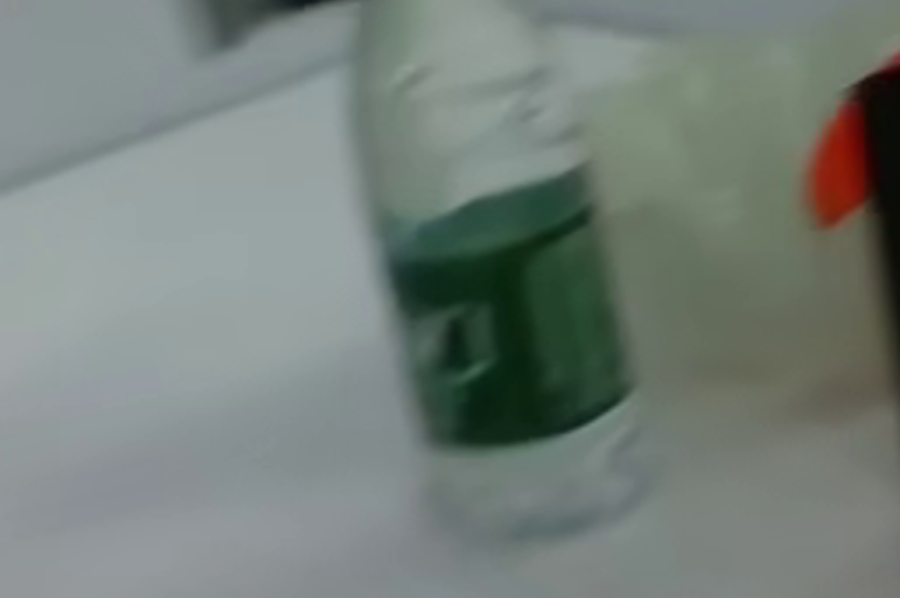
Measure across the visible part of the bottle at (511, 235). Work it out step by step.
Real size ≈ 5.5 cm
Opposite edges: (382, 262), (592, 219)
Apparent size = √((592 - 382)² + (262 - 219)²) = 214 px
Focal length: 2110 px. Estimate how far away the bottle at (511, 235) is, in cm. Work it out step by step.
Depth = focal length × real size / apparent size = 2110 × 5.5 / 214 = 54.2 cm
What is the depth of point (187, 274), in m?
0.840
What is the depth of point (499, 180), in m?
0.533
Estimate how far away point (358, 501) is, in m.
0.611
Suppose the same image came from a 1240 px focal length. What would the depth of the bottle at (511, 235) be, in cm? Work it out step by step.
Depth = focal length × real size / apparent size = 1240 × 5.5 / 214 = 31.9 cm
